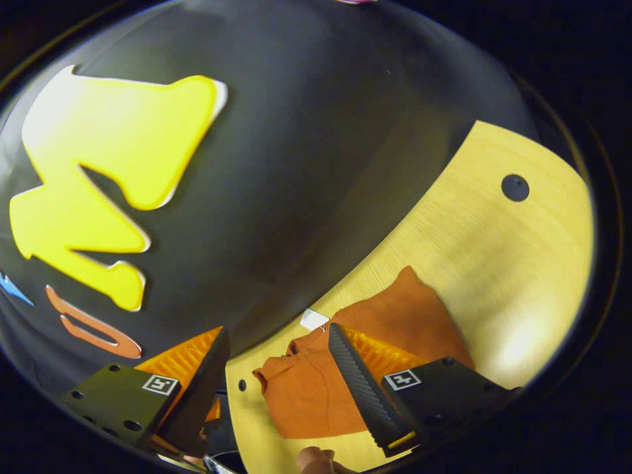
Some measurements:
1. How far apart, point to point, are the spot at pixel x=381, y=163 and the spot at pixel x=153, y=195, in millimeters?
331 mm
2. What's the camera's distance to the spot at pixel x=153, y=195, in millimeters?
197 mm
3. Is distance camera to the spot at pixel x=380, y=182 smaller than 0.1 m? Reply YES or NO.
NO
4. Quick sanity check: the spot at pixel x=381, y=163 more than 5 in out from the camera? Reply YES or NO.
YES
